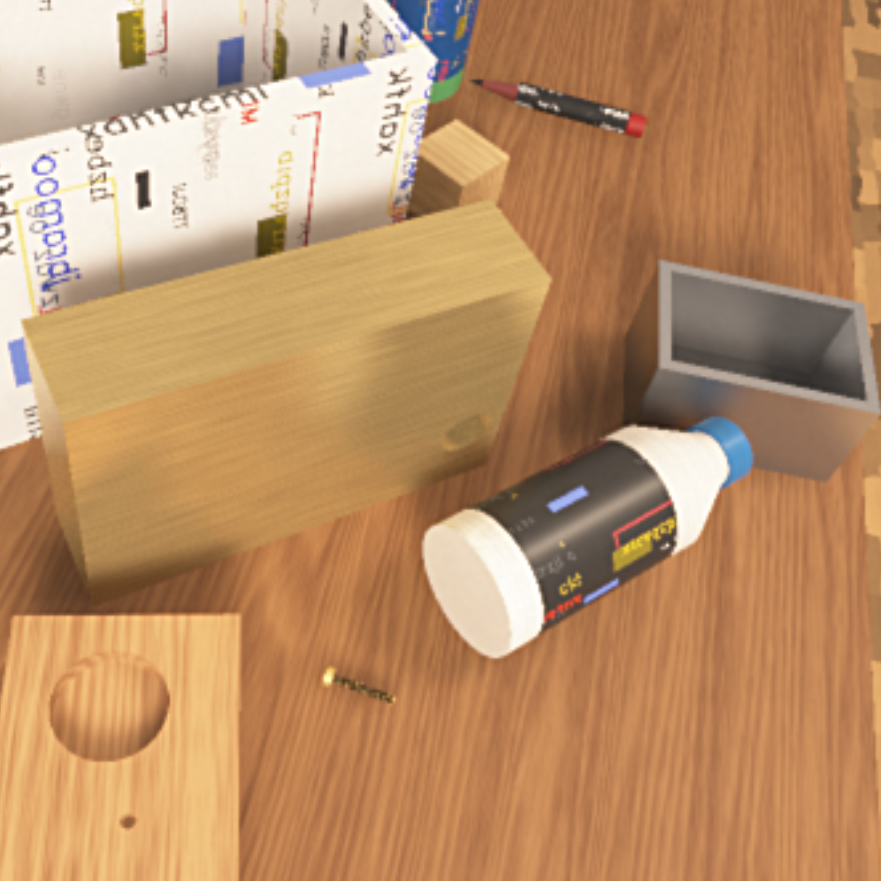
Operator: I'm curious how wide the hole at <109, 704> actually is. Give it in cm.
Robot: ~3.9 cm
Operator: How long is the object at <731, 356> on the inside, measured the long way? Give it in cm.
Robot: ~8.8 cm
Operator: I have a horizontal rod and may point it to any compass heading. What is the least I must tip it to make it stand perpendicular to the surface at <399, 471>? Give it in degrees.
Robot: ~0 degrees
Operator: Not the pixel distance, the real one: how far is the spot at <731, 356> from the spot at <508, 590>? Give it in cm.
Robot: ~21.9 cm
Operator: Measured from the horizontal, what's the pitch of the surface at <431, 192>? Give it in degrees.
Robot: ~90 degrees
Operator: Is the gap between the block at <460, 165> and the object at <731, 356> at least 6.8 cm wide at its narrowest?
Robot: yes
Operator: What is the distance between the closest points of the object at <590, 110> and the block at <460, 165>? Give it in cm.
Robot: ~7.8 cm
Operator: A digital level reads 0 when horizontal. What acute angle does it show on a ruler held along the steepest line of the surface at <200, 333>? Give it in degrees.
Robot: ~0 degrees
